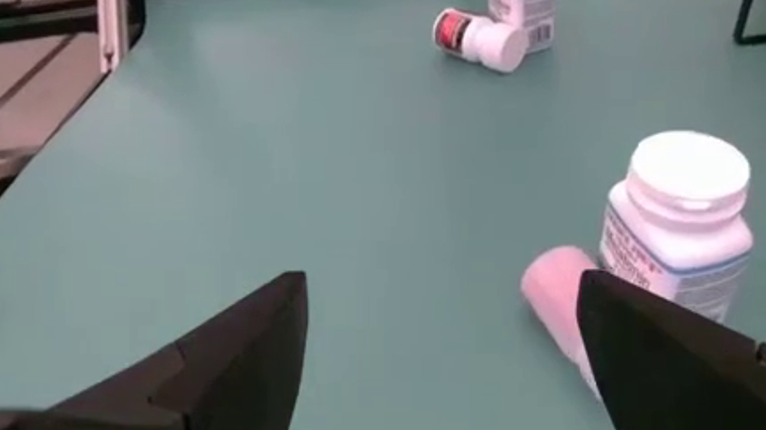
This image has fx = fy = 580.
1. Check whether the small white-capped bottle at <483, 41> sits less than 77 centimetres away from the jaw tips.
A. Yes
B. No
A
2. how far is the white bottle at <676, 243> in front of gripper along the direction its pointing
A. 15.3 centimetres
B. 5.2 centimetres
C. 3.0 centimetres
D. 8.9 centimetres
D
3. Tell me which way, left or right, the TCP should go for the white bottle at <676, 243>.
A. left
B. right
B
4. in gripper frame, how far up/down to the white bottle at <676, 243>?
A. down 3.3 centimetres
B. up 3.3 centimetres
A
